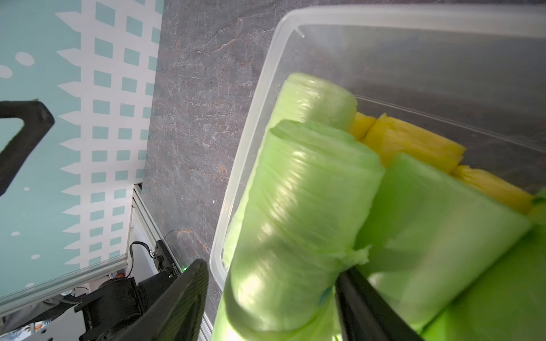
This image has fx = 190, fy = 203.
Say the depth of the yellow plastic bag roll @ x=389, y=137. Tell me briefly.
11.7 centimetres or so.

